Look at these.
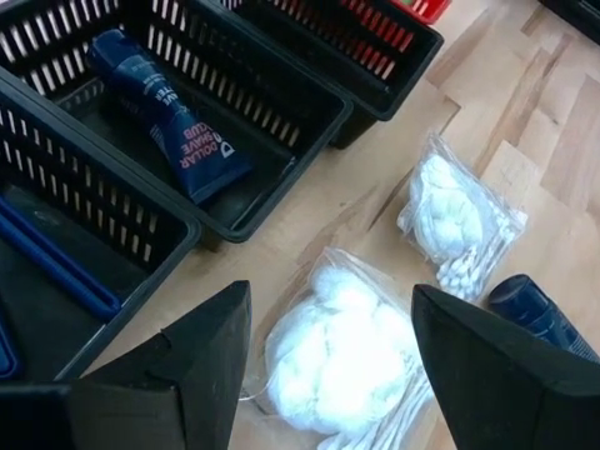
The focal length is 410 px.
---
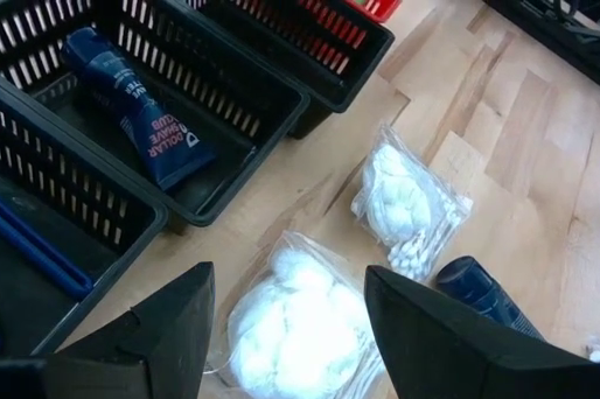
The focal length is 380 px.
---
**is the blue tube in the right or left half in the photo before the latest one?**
left

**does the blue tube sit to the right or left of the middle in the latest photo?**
left

